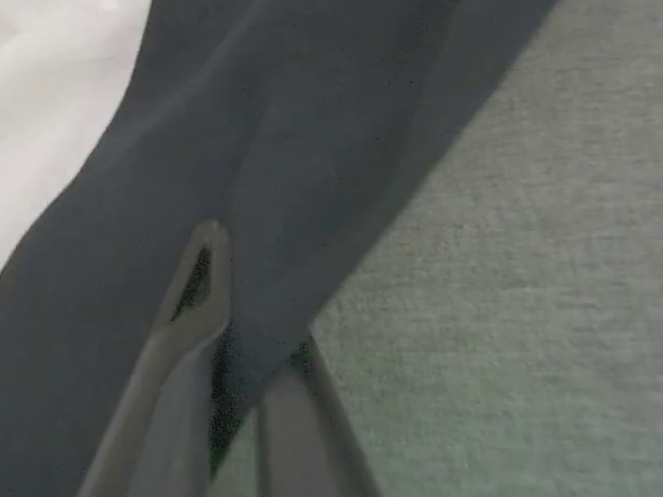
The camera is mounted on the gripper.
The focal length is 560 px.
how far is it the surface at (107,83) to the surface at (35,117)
1.0 inches
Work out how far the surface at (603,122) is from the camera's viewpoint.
5.8 inches
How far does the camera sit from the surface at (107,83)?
5.9 inches
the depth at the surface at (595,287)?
5.6 inches
